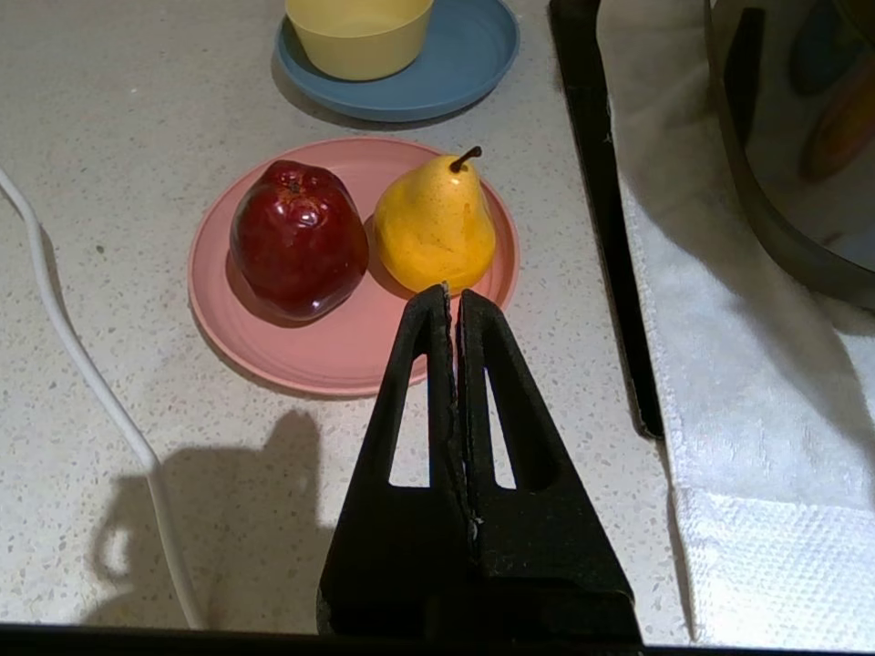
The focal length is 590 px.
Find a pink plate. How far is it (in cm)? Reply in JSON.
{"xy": [324, 356], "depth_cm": 33.6}
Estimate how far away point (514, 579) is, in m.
0.073
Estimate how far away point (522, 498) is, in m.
0.083
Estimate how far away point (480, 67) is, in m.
0.458
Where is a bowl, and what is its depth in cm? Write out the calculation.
Position in the image: (364, 44)
Opposite edges: (299, 40), (424, 40)
Apparent span = 424 - 299 = 125 px
Physical span ≈ 9.4 cm
Distance = focal length × physical span / apparent span = 590 × 9.4 / 125 = 44.4 cm
